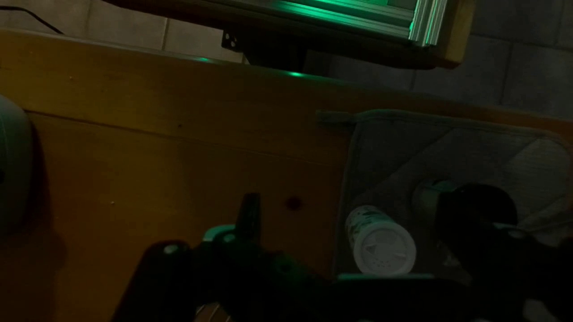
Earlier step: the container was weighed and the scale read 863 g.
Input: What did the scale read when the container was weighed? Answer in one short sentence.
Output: The scale read 863 g.
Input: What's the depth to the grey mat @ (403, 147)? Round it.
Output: 31 centimeters
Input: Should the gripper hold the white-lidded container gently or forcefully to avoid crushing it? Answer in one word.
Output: Gently
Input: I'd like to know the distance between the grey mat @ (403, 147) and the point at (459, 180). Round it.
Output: 6 centimeters
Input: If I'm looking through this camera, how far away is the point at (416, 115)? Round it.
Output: 30 centimeters
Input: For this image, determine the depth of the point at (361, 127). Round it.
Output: 31 centimeters
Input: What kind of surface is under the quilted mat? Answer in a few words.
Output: A brown wooden tabletop
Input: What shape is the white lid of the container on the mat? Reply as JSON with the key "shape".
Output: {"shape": "round"}
